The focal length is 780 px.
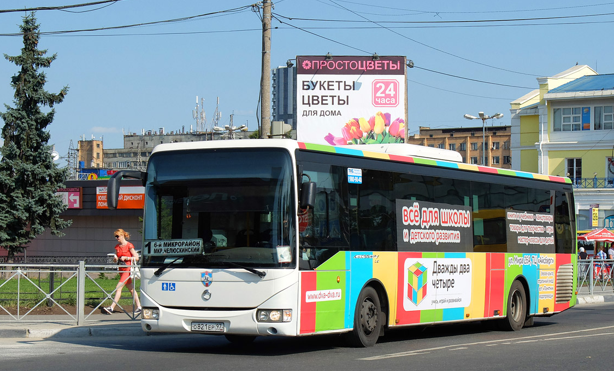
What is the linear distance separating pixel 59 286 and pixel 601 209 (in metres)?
48.0

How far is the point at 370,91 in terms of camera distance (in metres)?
27.4

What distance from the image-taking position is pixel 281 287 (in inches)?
396

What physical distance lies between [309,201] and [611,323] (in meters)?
9.64

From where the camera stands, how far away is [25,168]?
112ft

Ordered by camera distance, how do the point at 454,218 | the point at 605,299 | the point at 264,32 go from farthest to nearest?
1. the point at 605,299
2. the point at 264,32
3. the point at 454,218

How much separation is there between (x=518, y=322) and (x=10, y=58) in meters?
25.5

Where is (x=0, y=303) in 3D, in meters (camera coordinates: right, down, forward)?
(-5.99, 2.31, 15.32)

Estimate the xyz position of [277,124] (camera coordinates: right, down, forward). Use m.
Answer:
(-0.65, -1.35, 17.45)

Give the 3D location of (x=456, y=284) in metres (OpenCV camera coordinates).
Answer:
(2.58, 1.72, 13.59)

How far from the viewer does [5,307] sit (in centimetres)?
1498

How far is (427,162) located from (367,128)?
1410cm

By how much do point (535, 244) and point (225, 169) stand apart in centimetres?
813

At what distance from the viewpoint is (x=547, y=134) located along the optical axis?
59.3 meters

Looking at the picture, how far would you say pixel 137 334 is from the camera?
44.0ft

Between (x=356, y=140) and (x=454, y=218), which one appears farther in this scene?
(x=356, y=140)

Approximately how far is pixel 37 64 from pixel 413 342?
83.5 feet

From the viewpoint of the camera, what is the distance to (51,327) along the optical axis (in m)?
13.5

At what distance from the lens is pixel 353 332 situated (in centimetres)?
1130

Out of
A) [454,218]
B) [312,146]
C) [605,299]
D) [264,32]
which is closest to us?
[312,146]

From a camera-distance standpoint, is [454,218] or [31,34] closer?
[454,218]

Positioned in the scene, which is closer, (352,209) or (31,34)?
(352,209)

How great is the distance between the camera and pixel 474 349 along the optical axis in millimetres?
11560
